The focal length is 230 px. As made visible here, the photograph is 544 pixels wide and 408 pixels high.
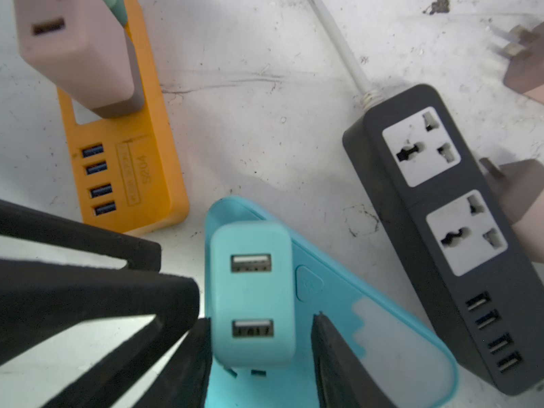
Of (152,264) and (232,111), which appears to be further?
(232,111)

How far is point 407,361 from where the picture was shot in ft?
0.354

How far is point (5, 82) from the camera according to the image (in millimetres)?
150

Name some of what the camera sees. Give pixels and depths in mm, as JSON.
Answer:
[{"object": "light-blue power strip", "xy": [378, 336], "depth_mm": 110}, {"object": "pink plug", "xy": [79, 53], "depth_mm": 80}, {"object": "orange power strip", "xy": [149, 177], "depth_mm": 121}, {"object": "black power strip", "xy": [432, 230], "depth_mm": 129}, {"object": "teal plug", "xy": [252, 296], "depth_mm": 70}]

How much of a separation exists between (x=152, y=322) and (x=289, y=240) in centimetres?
5.1

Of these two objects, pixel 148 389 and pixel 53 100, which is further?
pixel 53 100

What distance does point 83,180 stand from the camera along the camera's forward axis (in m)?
0.119

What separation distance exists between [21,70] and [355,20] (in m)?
0.244

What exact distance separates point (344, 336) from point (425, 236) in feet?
0.218

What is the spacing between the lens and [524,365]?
0.127 m

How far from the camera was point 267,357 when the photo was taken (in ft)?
0.227

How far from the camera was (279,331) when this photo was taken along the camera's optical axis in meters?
0.069

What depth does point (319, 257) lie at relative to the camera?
11.4 centimetres

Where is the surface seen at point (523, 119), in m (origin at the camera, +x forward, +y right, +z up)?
(0.172, 0.178, 0.056)

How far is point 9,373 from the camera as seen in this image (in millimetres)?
137

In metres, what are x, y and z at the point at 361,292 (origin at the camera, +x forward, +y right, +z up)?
(0.112, 0.041, -0.039)

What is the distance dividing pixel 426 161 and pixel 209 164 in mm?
130

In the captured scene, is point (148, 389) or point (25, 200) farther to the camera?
point (25, 200)
